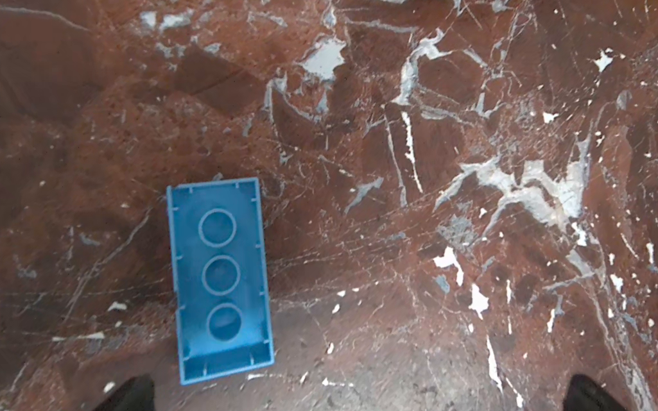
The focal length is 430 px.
Q: Depth to the surface at [244, 277], please.
A: 16.5 centimetres
Q: How far from the camera would you say the upturned blue brick at [221, 277] is?
A: 16.3 centimetres
Q: Which is more close to camera, the surface at [291, 100] or the surface at [566, 120]?
A: the surface at [291, 100]
Q: How much distance separates the camera from the surface at [63, 324]?
A: 16.2 centimetres
Q: Which one is closer up, the surface at [71, 15] or the surface at [587, 331]?
A: the surface at [71, 15]
